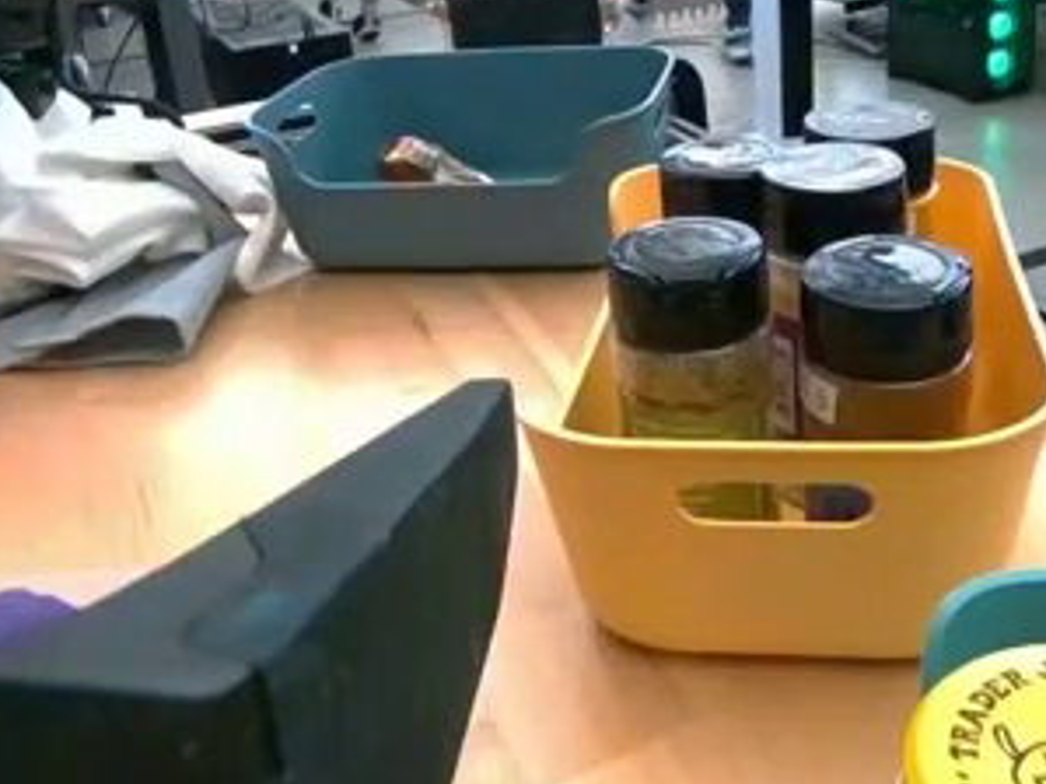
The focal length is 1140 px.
When the black lid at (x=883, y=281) is moved to the black-lidded jar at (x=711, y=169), does it go right or left in the photo?
=> left
Given a maximum jaw aperture of 6.2 cm, is the black lid too wide to be grasped between the jaws? (yes/no)
=> no
